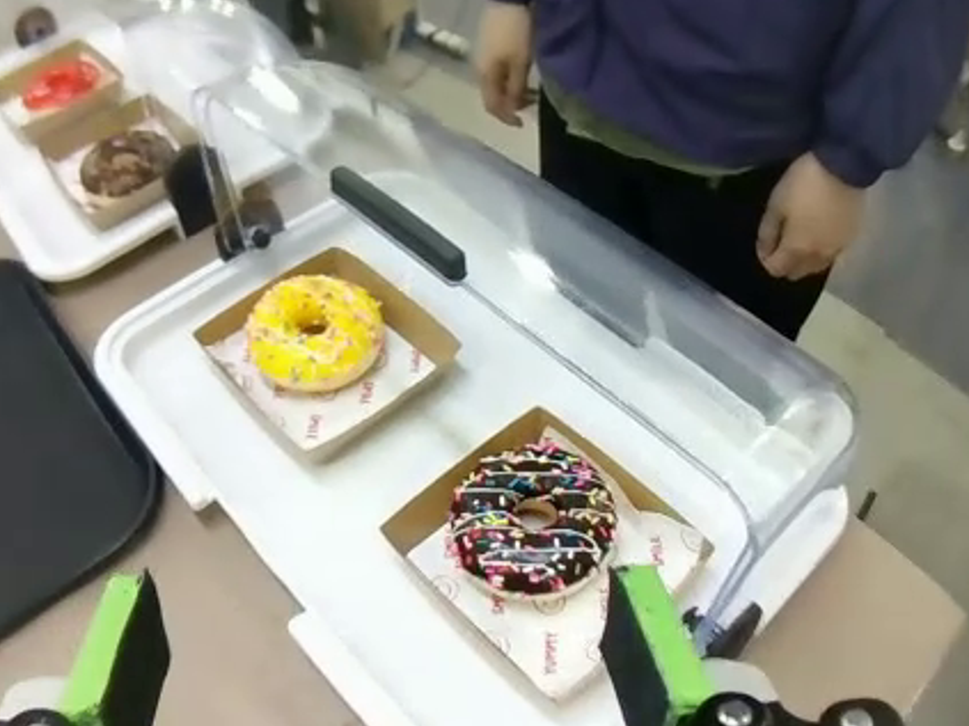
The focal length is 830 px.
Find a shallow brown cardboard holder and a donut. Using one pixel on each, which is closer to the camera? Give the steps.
Shallow brown cardboard holder: pixel (402, 310), depth ≈ 57.2 cm
Donut: pixel (544, 482), depth ≈ 45.7 cm
Compare the depths: 45.7 < 57.2
Answer: donut
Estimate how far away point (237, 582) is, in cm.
47.0
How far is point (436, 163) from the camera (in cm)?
45.2
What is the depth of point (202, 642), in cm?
44.4
